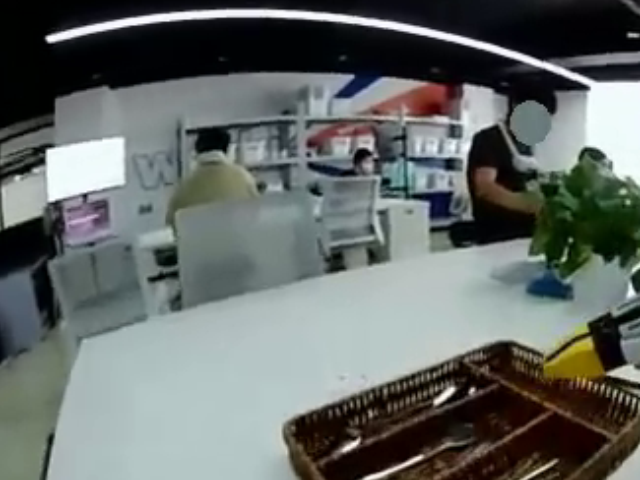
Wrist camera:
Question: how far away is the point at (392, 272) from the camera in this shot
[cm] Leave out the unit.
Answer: 117.2

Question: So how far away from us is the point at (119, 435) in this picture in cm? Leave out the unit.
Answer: 51.4

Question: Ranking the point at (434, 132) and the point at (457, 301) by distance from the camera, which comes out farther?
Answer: point at (434, 132)

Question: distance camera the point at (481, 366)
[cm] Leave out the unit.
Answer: 53.5

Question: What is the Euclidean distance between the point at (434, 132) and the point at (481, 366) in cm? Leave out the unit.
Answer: 513.2

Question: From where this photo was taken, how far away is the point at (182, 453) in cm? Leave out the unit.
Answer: 46.2

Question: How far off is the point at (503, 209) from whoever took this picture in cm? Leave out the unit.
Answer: 160.9

